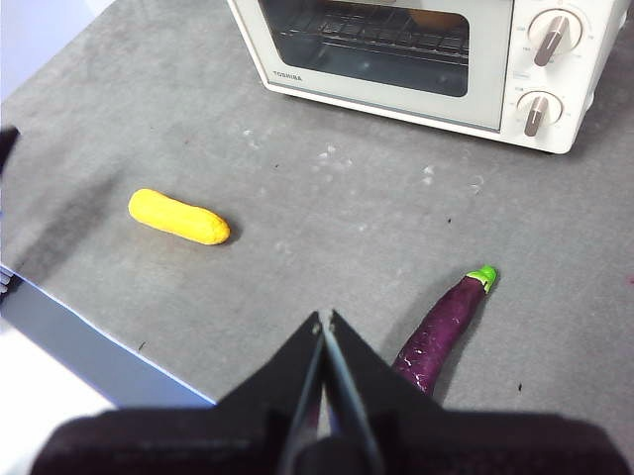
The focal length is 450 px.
The distance from the camera to the eggplant seen at x=443, y=331 is 353 mm.
Of the two, point x=12, y=109 and point x=211, y=228, the farther is point x=12, y=109.
Of the two, point x=390, y=144 and point x=73, y=127, the one nearest the camera is point x=390, y=144.
From the eggplant seen at x=443, y=331 to point x=73, y=127 it is 617 mm.
Point x=302, y=142 is more remote from the camera than point x=191, y=309 by 89 mm.
The distance from point x=211, y=228 to point x=52, y=66 is 555 mm.
